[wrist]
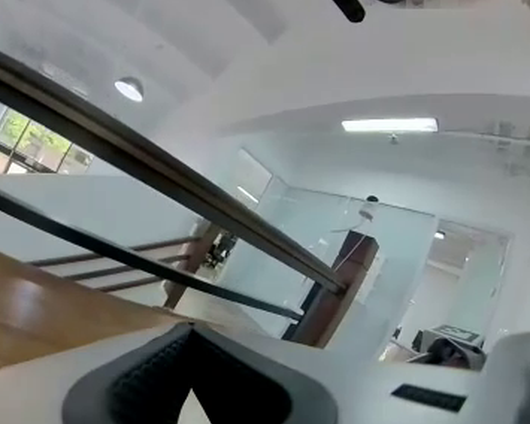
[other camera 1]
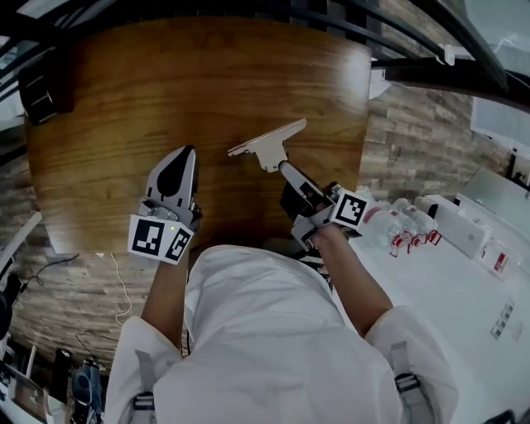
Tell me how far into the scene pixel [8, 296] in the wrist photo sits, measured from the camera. 0.14 m
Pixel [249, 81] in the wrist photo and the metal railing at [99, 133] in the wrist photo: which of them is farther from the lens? pixel [249, 81] in the wrist photo
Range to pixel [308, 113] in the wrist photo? 1.88 m
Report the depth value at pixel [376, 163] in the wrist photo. 3.26 m
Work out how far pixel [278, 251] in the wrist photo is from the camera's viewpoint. 0.68 m
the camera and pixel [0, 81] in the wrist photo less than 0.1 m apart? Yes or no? no
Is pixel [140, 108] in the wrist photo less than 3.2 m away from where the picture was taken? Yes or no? no
